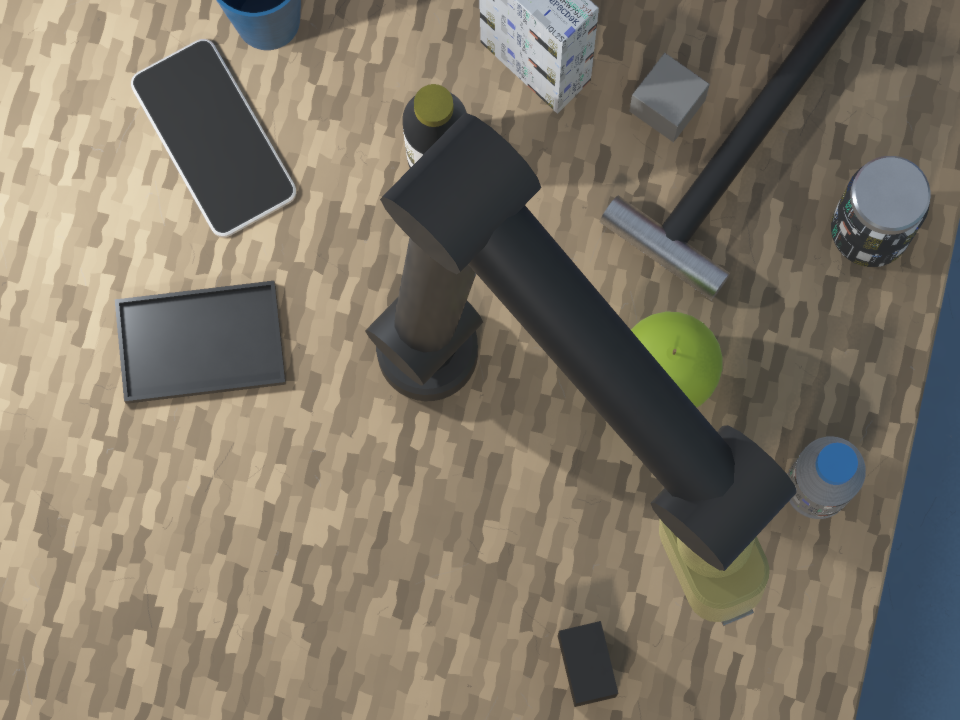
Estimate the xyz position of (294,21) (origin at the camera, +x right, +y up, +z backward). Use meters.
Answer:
(-0.150, 0.274, -1.961)

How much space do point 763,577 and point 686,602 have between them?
27.7 cm

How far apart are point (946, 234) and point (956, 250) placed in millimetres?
628

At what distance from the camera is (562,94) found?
194.8 cm

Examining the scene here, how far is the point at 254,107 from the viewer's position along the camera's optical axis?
1992 mm

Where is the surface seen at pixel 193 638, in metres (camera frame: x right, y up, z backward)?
(-0.225, -0.219, -1.903)

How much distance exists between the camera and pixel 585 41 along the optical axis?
187.2 centimetres

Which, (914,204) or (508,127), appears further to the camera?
(508,127)

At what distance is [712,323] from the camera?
1951 mm

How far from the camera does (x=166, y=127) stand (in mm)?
1980

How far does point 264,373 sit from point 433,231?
0.639 m

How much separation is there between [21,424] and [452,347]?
0.365 meters

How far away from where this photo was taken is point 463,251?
52.70 inches

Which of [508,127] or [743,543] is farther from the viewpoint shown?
[508,127]

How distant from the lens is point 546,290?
4.515 feet

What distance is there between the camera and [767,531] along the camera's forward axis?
6.286 feet
